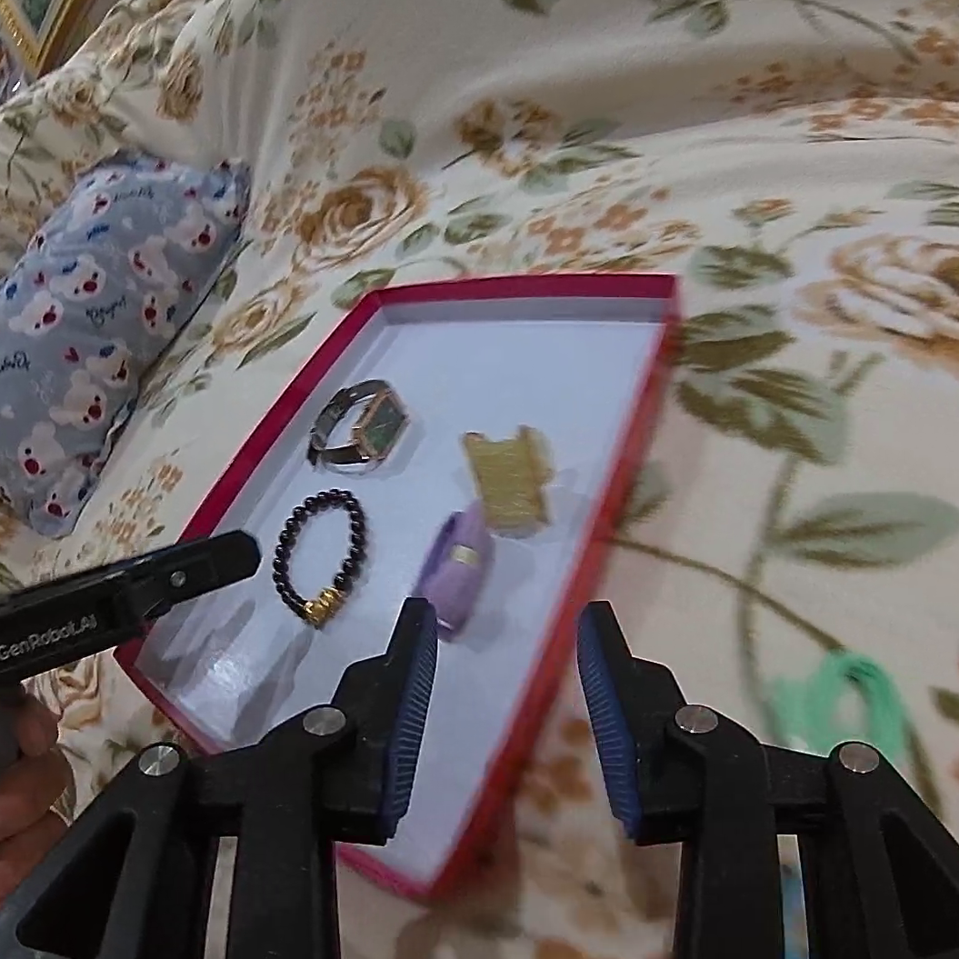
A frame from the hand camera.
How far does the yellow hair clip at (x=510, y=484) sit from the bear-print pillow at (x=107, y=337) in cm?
59.2 centimetres
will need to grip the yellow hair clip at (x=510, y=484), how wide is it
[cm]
Probably around 3.3 centimetres.
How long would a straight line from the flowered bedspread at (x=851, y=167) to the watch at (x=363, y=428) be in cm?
roughly 36.6 centimetres
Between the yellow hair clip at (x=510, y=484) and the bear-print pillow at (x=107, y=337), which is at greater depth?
The farther one is the bear-print pillow.
